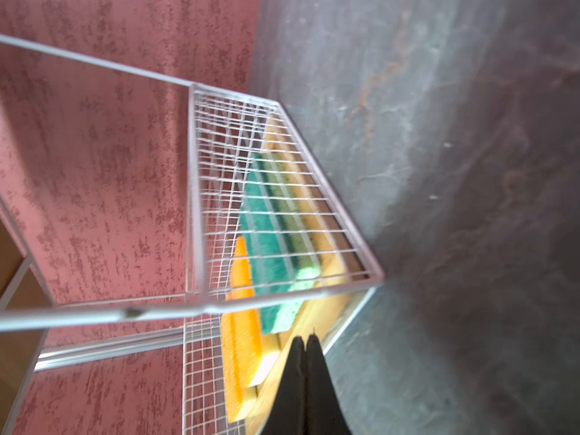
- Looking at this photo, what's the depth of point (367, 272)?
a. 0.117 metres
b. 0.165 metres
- a
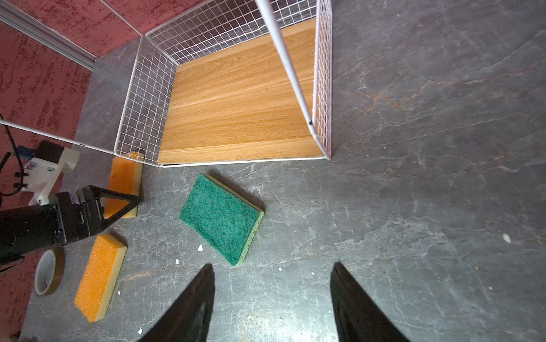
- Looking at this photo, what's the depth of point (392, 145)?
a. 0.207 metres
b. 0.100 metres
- a
